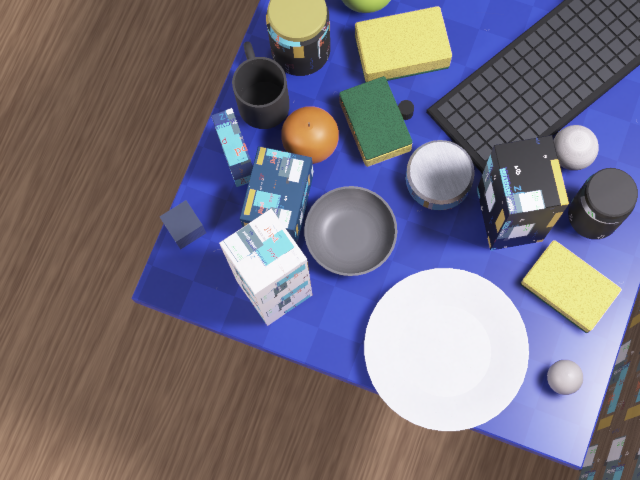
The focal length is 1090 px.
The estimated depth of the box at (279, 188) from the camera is 1.33 metres.
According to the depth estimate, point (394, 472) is 2.07 metres from the camera.
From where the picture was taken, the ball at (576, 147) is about 1.35 metres away.
